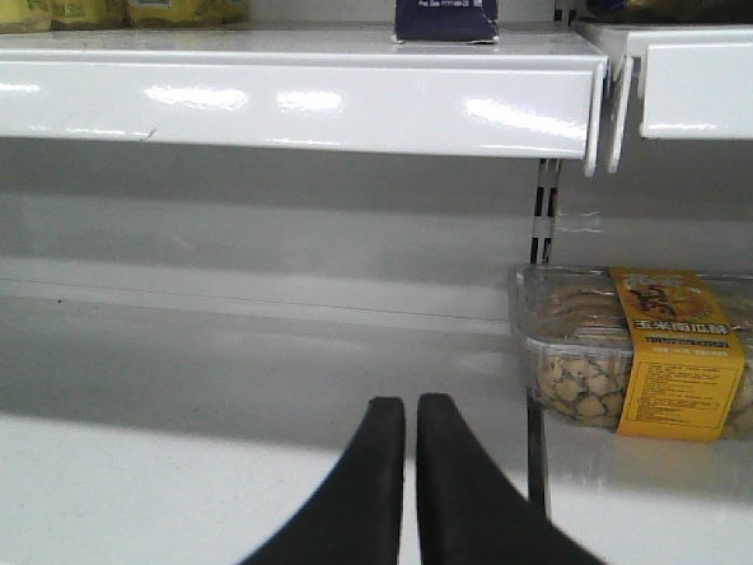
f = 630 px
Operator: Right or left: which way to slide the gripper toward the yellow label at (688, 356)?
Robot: right
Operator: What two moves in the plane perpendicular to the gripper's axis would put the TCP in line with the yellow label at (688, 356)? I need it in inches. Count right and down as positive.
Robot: 8, 5
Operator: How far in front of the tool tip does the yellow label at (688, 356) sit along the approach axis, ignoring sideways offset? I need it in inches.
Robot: 11
